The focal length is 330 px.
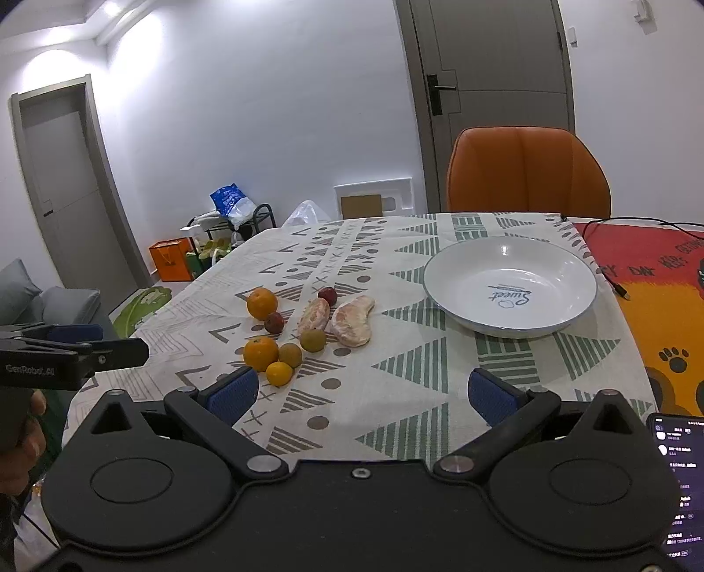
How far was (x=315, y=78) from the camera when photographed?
156.6 cm

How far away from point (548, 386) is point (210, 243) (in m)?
2.316

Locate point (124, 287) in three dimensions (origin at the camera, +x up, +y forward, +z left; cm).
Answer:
(2.5, 234.6, 208.2)

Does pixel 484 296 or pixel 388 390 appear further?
pixel 484 296

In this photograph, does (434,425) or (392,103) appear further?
(392,103)

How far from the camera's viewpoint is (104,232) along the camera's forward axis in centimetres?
210.7

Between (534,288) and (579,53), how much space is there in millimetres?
1559

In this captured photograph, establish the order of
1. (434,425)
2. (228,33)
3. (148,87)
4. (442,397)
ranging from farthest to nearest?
(148,87)
(228,33)
(442,397)
(434,425)

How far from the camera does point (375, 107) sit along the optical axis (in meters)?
1.591

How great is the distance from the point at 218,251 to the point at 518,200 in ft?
5.713

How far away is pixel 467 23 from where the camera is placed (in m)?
1.212

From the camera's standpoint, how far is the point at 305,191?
1955mm

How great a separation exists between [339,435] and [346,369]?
8.0 cm

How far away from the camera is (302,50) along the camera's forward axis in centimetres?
148.3

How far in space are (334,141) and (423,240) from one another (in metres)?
1.465

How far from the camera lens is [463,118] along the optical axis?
1.508 meters

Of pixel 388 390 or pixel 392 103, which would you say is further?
pixel 392 103

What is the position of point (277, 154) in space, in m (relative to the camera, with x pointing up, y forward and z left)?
(0.841, 1.863, 0.516)

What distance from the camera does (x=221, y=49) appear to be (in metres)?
1.528

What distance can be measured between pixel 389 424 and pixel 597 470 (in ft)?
0.720

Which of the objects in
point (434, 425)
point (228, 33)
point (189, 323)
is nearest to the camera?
point (434, 425)

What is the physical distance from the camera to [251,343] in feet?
1.076

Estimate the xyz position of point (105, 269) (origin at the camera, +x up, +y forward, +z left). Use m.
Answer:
(0.175, 2.136, 2.141)
